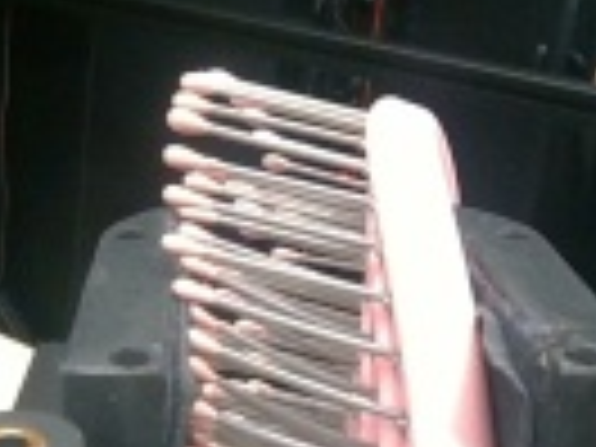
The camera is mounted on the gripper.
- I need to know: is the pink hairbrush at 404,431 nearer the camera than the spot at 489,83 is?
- yes
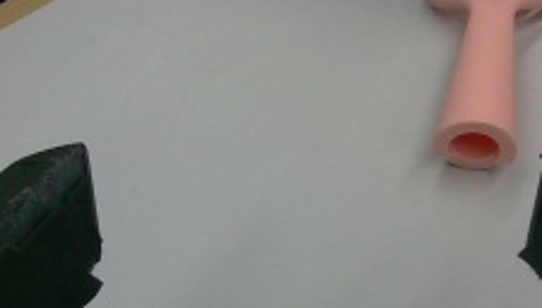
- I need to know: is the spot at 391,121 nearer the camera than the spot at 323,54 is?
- yes
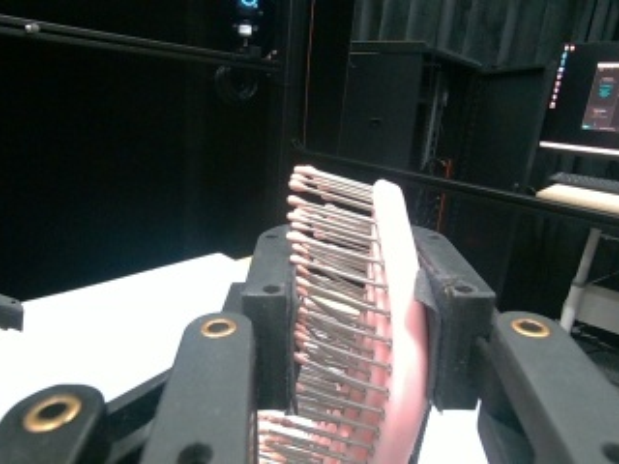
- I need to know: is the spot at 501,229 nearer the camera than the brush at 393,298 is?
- no
